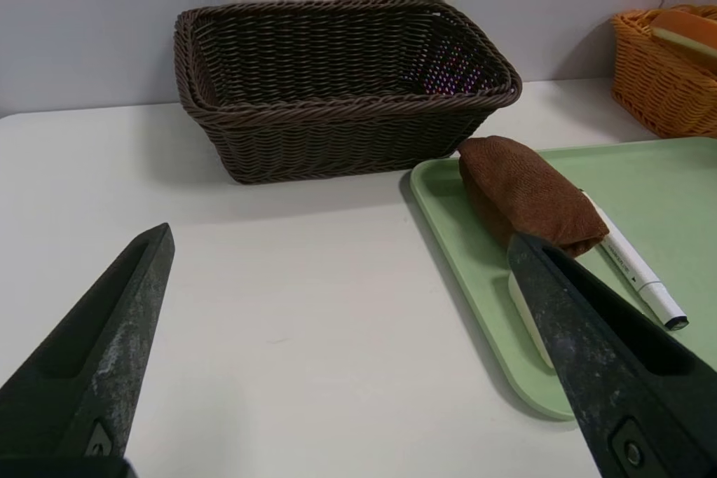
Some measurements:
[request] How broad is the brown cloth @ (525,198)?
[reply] 71 millimetres
